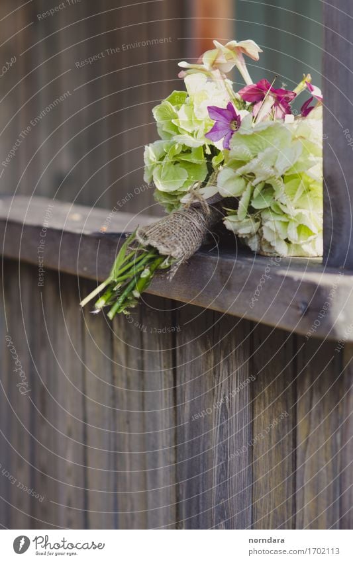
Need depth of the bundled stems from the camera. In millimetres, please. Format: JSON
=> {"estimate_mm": 986}
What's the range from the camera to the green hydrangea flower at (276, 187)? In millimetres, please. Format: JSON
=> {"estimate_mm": 960}
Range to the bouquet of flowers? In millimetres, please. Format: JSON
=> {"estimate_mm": 974}
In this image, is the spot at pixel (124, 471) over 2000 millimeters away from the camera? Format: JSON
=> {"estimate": false}
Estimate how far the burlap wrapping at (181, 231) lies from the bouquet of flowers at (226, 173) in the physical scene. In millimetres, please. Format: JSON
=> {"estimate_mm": 80}
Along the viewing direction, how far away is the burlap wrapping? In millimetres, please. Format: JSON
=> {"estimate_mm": 992}
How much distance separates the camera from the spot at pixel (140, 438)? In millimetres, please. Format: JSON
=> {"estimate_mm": 1251}
